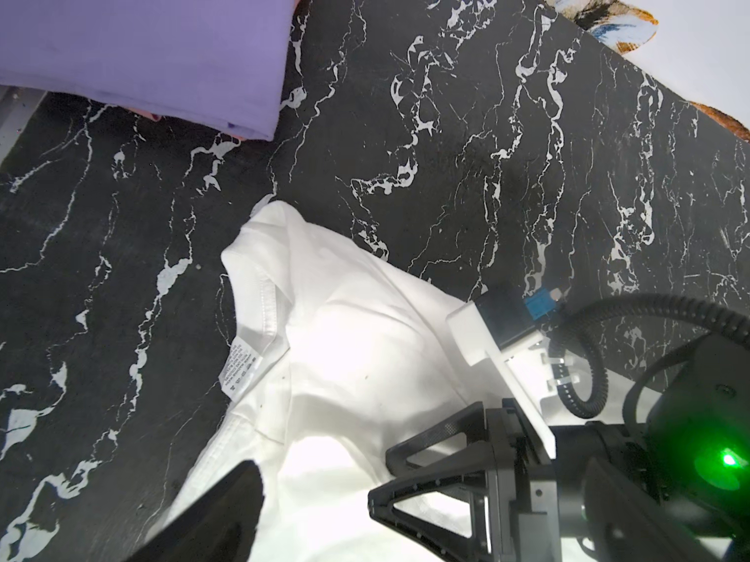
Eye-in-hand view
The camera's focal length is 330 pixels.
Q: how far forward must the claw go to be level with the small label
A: approximately 116 mm
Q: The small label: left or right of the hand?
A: left
